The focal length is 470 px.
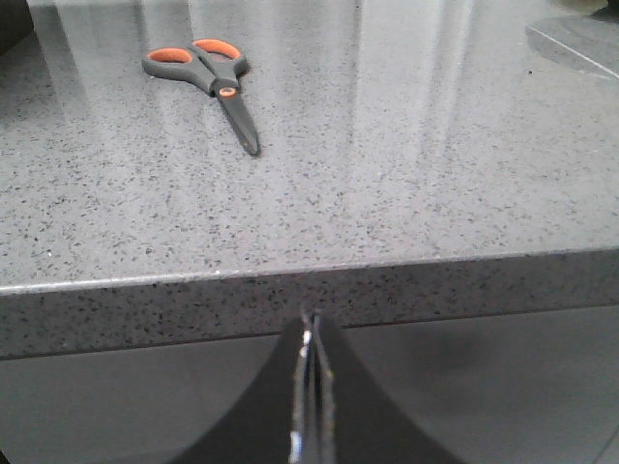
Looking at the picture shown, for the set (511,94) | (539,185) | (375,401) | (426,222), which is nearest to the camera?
(375,401)

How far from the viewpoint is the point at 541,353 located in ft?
0.83

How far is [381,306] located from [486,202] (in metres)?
0.08

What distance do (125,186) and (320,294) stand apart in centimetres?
12.2

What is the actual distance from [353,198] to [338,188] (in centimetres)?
1.1

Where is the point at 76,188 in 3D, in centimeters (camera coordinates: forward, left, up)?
(25.1, 12.4, 1.8)

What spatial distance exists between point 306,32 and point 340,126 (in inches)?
8.50

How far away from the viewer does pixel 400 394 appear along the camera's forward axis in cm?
26.1

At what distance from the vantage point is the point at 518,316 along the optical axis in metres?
0.24

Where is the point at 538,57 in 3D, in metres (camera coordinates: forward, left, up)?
(0.435, -0.205, 0.150)

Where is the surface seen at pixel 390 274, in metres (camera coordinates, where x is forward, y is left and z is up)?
(0.212, -0.035, -0.023)

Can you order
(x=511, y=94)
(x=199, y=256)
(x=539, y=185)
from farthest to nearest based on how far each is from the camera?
(x=511, y=94)
(x=539, y=185)
(x=199, y=256)

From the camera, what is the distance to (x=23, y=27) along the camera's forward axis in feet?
1.50

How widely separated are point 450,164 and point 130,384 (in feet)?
0.68

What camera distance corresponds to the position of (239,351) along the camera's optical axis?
226 millimetres

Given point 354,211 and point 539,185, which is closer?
point 354,211

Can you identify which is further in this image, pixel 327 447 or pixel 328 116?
pixel 328 116

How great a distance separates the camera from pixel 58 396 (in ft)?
0.76

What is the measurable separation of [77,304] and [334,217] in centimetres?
12.0

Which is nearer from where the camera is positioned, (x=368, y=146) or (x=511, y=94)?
(x=368, y=146)

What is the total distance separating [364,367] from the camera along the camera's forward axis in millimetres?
88

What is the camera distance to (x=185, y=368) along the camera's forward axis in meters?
0.23

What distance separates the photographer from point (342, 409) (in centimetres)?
7.5
